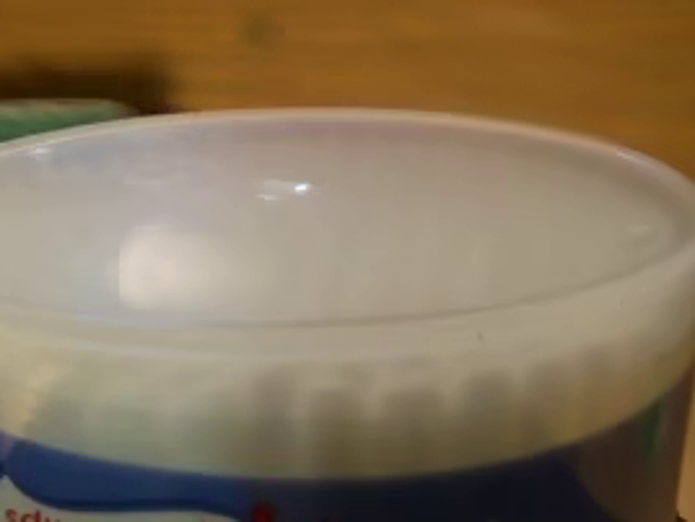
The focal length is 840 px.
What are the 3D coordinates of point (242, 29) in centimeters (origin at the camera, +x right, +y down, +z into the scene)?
(-4.8, -10.3, 37.7)

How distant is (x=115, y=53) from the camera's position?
395 millimetres

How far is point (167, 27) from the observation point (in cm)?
38.6

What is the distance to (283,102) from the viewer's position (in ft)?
1.24

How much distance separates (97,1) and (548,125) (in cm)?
21.6

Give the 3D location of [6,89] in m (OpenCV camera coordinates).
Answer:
(-0.173, -0.087, 0.415)

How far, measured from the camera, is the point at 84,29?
39.8cm

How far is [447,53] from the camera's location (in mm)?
355

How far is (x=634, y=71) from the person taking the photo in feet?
1.11

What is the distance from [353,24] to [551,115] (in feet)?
0.30

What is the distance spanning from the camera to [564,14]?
341mm

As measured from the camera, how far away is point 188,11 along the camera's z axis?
382 millimetres

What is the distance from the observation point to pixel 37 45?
1.330 feet

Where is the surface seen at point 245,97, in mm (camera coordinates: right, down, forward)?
(-47, -74, 383)
